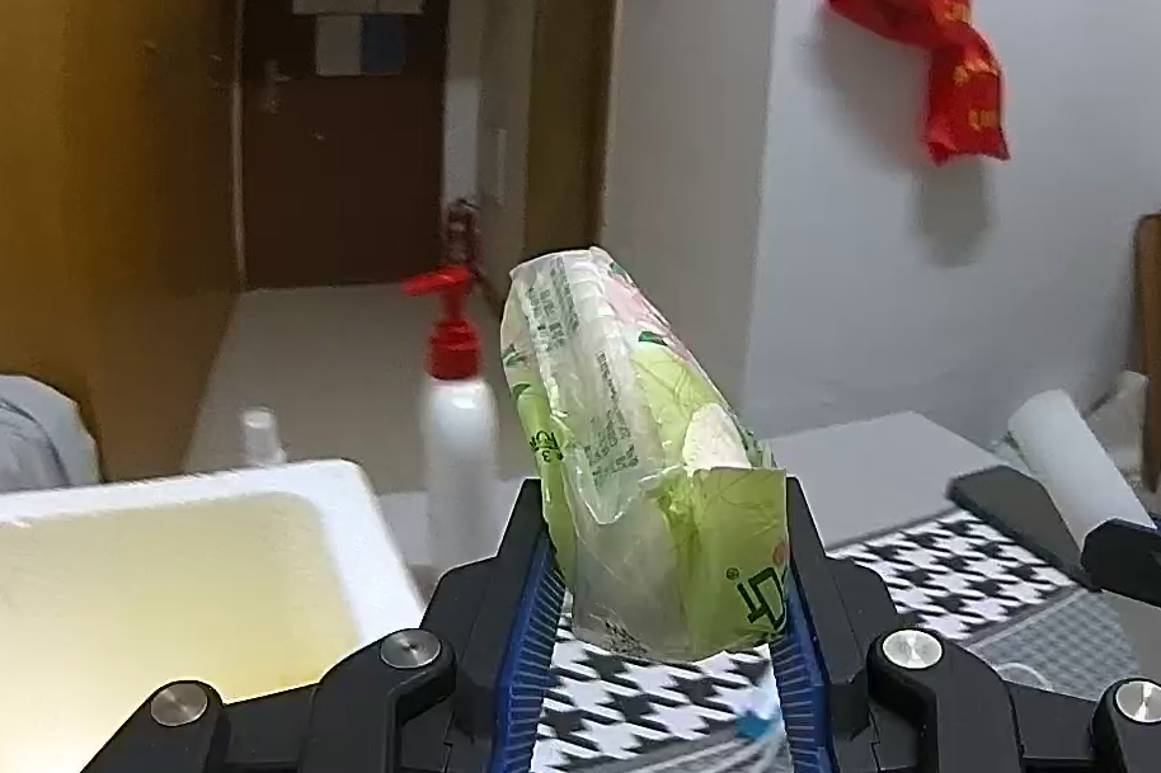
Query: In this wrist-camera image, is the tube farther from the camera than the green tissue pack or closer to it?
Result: Farther
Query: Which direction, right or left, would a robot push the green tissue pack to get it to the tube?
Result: Right
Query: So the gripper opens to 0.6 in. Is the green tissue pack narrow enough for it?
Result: No
